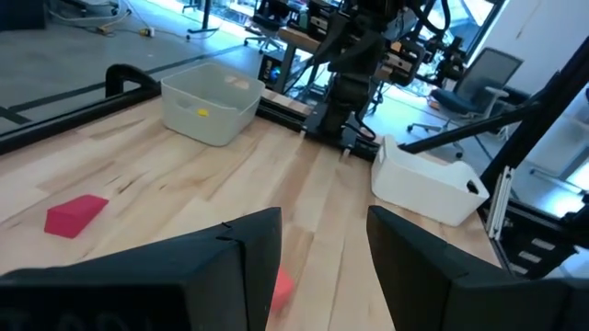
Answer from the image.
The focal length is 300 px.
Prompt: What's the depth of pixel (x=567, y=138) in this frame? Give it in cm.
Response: 334.0 cm

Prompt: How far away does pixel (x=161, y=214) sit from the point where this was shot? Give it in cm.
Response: 37.1 cm

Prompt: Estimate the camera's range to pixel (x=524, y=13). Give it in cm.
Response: 357.0 cm

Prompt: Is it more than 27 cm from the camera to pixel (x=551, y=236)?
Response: yes

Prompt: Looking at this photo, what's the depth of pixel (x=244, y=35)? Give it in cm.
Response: 446.4 cm

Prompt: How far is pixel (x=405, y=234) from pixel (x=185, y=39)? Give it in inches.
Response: 170.5 in

